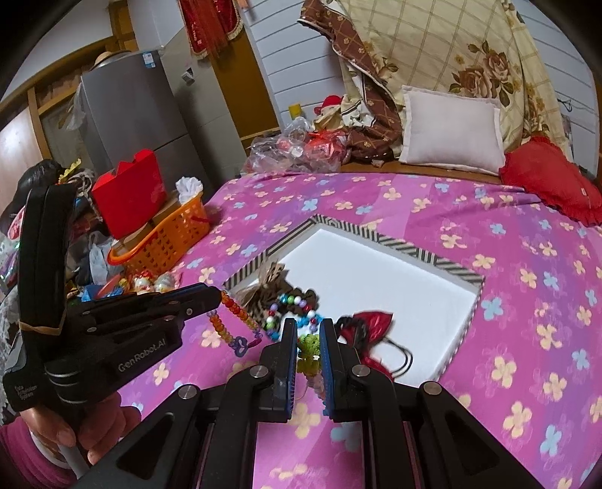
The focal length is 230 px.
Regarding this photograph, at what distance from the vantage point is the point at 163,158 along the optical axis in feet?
3.499

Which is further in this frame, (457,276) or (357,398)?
(457,276)

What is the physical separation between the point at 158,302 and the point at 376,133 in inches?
33.72

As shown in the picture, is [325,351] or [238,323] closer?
[325,351]

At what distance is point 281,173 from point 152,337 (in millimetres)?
816

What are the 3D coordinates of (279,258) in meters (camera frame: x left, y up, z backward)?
(0.043, 0.017, -0.427)

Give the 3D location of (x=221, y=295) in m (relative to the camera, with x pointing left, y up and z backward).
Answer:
(0.070, -0.024, -0.190)

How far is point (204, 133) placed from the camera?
1435 mm

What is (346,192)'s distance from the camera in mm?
567

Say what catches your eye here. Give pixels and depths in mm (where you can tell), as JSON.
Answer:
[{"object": "multicolour bead bracelet", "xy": [297, 303]}, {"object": "purple charm", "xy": [243, 346]}, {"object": "pink floral bedspread", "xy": [527, 301]}, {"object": "red box", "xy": [132, 192], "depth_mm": 428}]

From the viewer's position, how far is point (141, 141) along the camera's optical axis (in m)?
0.925

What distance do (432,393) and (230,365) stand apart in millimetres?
290

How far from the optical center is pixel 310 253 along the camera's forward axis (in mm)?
421

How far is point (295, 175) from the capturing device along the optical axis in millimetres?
801

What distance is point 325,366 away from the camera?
0.288 feet

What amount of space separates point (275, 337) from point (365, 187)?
0.444m

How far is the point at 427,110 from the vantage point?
2.097ft

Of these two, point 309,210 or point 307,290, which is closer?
point 307,290
